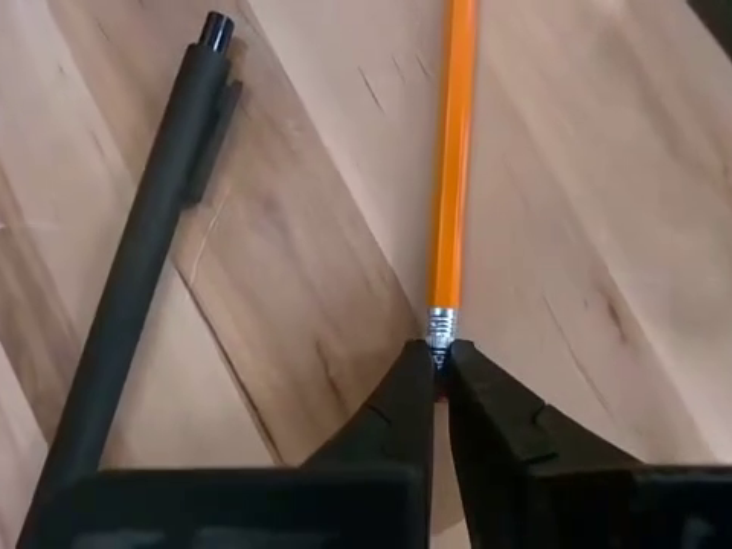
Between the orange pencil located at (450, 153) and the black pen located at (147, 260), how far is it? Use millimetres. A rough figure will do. roughly 61 mm
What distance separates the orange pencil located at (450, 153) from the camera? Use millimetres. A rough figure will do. About 96 mm from the camera.
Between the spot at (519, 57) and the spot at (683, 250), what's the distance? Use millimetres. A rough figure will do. My estimate is 52 mm.
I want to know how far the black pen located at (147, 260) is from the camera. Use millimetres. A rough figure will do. Its depth is about 96 mm.
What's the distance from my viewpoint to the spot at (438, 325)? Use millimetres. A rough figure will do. The spot at (438, 325) sits about 96 mm away.
